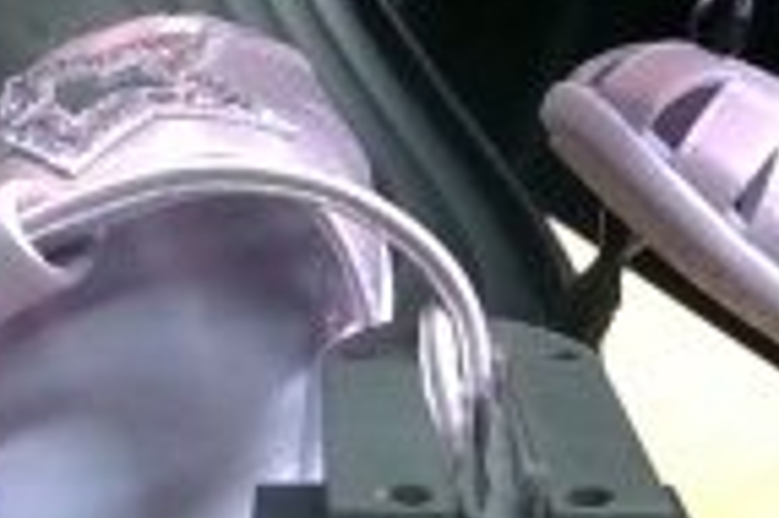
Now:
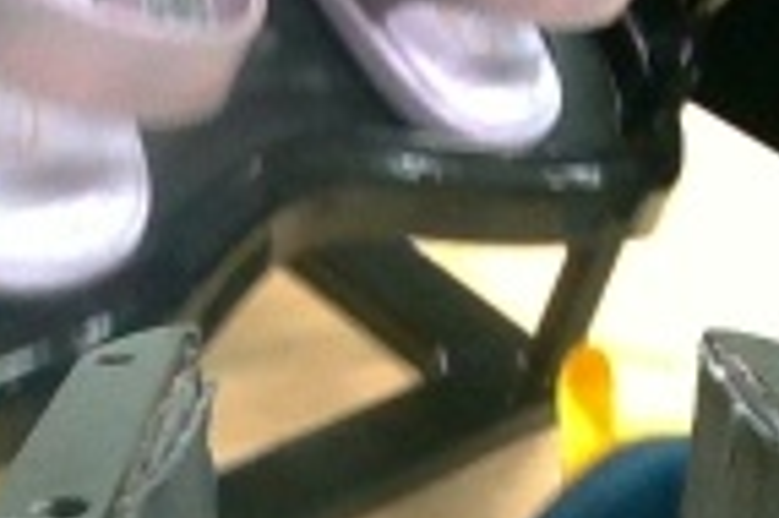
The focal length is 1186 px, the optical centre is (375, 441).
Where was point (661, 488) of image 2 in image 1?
out of view
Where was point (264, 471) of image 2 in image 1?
out of view
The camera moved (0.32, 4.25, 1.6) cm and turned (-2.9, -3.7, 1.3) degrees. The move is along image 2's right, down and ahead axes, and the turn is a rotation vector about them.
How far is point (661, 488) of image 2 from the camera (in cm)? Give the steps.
In image 1: out of view, so can't triangulate
Depth ≈ 21.6 cm
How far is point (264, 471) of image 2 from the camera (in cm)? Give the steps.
In image 1: out of view, so can't triangulate
Depth ≈ 32.5 cm
